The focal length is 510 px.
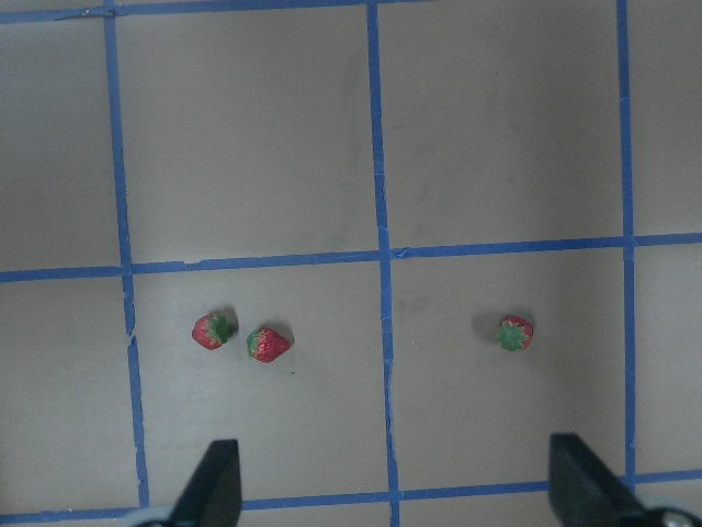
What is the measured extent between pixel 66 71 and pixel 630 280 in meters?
0.564

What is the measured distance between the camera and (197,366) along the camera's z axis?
0.488m

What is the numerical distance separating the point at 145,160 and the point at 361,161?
200 millimetres

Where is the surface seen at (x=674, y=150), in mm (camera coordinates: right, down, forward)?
(306, -109, 483)

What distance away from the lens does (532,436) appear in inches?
19.75

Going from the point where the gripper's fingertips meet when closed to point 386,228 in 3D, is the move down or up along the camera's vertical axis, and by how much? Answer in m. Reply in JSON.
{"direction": "up", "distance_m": 0.092}

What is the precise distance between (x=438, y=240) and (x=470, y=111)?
124 millimetres

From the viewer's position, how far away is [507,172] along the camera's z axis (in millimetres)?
481

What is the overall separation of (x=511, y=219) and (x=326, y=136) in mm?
192

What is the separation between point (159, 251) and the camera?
0.478 m

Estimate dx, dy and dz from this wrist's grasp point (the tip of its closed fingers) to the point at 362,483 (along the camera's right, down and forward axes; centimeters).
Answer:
(-0.3, 15.7, 34.0)

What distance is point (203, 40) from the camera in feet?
1.522

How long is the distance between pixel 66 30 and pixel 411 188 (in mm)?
346

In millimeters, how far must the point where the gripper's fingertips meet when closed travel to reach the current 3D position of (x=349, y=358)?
332

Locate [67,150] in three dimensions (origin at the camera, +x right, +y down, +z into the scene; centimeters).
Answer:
(-26.3, -10.6, 46.8)

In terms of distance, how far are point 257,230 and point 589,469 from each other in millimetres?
394

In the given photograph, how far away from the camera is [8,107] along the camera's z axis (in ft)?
1.521

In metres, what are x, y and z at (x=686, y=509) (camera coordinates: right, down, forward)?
(0.338, 0.247, 0.511)

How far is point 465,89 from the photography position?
47.4 cm

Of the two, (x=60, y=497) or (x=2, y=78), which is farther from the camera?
(x=60, y=497)

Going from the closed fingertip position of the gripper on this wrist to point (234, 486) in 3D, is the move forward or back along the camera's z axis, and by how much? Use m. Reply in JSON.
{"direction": "back", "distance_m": 0.020}

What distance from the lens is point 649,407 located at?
0.502 metres

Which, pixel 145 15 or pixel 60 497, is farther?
pixel 60 497

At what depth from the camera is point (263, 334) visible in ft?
1.521
